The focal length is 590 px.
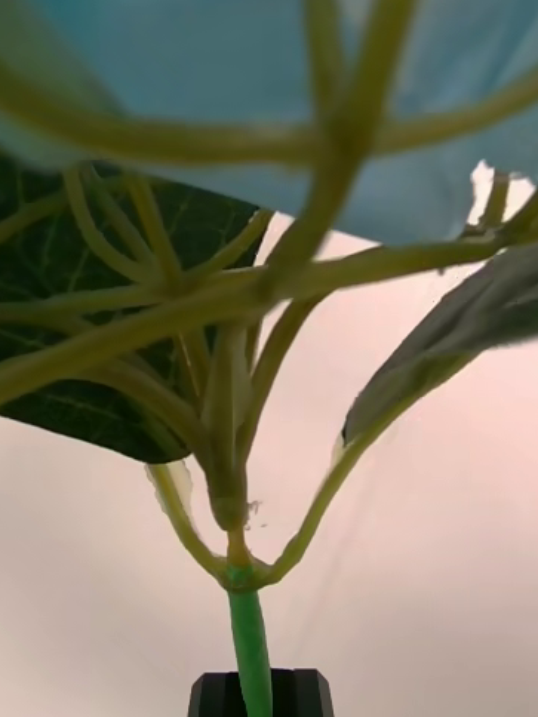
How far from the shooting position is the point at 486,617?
0.27 metres

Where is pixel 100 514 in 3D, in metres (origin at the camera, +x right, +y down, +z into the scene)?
(-0.112, 0.104, 0.375)

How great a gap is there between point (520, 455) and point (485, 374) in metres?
0.04

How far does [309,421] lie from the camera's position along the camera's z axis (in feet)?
1.08

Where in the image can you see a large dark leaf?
(33, 295)

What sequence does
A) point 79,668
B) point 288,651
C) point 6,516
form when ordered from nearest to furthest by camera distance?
point 288,651 < point 79,668 < point 6,516

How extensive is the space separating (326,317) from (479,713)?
0.697 ft

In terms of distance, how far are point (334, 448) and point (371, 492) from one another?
0.03m

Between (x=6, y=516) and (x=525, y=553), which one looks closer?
(x=525, y=553)

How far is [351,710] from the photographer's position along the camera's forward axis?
0.28 metres

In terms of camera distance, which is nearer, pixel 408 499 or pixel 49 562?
pixel 408 499

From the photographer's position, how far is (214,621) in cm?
32.4

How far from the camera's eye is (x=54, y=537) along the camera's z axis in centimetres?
38.8

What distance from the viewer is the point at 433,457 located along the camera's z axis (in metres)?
0.29

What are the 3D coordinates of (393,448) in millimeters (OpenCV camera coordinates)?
(65, 47, 305)

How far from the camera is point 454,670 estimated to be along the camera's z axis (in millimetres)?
267

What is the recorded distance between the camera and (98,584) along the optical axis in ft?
1.19

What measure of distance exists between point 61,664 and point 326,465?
0.734 feet
